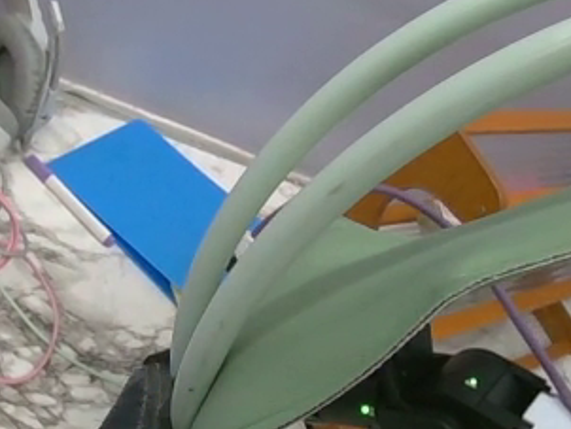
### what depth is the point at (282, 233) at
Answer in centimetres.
Somewhere near 10.0 cm.

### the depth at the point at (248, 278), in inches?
It's roughly 4.0 in from the lens.

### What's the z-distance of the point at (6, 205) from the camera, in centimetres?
68.7 cm from the camera.

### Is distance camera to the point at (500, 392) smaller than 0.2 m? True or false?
False

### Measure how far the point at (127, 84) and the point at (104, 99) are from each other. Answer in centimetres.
roughly 3.2 cm

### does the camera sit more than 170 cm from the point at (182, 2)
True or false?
False

